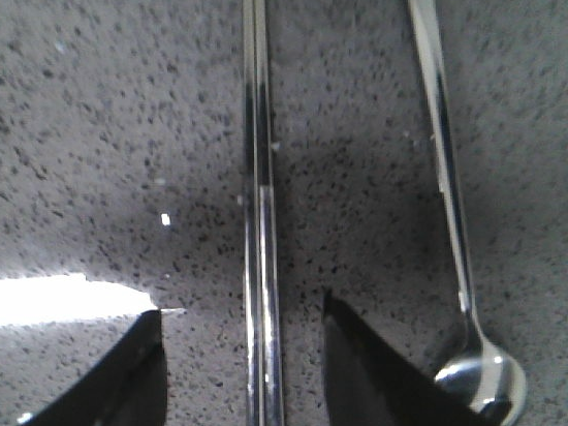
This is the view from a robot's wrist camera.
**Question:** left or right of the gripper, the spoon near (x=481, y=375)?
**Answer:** Right

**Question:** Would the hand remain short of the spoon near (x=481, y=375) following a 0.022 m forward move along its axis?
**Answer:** Yes

